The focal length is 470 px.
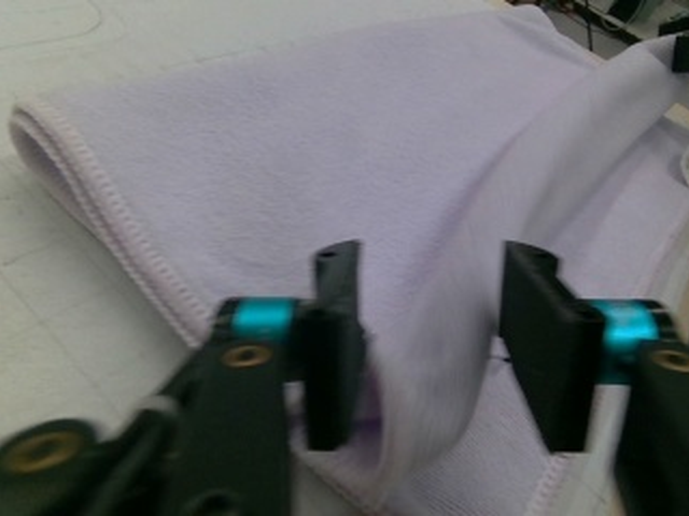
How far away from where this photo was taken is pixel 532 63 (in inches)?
12.82

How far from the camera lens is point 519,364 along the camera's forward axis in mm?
92

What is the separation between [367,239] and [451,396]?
0.080 metres

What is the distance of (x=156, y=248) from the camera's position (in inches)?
5.36

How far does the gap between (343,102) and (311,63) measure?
0.094 ft

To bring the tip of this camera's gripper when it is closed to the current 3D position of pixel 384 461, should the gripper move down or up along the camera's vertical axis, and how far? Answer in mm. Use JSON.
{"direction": "down", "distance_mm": 34}

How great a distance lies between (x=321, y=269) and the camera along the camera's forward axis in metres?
0.090

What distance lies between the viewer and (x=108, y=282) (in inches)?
5.58

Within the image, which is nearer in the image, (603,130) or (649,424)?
(649,424)

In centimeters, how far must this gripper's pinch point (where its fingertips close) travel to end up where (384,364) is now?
2.5

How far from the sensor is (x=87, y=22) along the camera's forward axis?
0.750 ft

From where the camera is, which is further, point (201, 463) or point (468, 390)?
point (468, 390)

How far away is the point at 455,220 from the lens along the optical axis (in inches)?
7.61

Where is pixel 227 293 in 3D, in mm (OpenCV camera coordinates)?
(-31, 10, 130)

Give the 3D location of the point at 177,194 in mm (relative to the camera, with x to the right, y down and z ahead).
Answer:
(-54, -21, 156)

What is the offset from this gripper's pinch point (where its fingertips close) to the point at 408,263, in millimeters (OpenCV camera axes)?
(4, -5, 60)

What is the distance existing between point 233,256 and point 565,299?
9.9 centimetres

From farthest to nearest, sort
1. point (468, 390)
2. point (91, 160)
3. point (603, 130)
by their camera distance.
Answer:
point (603, 130) → point (91, 160) → point (468, 390)

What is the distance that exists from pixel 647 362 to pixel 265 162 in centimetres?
15.0

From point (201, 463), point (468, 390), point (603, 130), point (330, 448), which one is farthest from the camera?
point (603, 130)

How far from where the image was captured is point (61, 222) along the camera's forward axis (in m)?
0.152

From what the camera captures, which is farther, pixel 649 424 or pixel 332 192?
pixel 332 192

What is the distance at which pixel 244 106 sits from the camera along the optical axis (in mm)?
198

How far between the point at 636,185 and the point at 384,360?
0.791 feet

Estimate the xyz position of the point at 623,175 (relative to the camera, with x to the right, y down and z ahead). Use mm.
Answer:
(166, -49, 264)

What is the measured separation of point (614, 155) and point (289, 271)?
21.1 cm

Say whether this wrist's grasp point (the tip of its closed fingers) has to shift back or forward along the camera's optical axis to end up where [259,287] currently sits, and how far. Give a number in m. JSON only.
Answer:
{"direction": "forward", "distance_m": 0.027}
